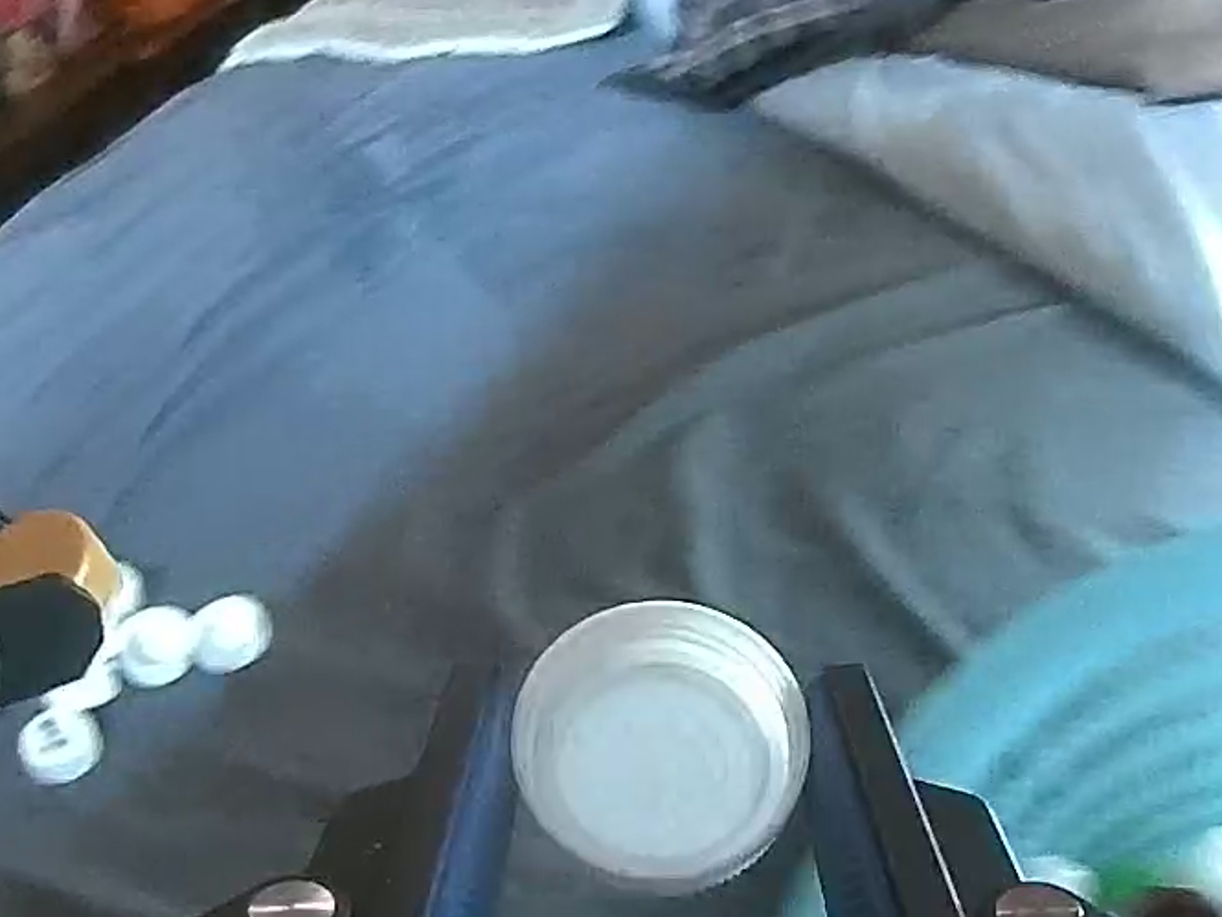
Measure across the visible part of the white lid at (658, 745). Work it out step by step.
Real span: about 3.0 cm
Endpoints: (595, 872), (724, 614)
Apparent span = sqrt((724 - 595)^2 + (872 - 614)^2) = 288 px
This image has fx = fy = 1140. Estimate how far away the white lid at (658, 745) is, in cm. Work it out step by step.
Depth = focal length * real span / apparent span = 1140 * 3.0 / 288 = 11.9 cm
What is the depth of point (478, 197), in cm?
76.1
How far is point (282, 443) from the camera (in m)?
0.55
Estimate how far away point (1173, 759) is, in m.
0.31
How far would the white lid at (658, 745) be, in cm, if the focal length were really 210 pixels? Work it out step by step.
Depth = focal length * real span / apparent span = 210 * 3.0 / 288 = 2.2 cm
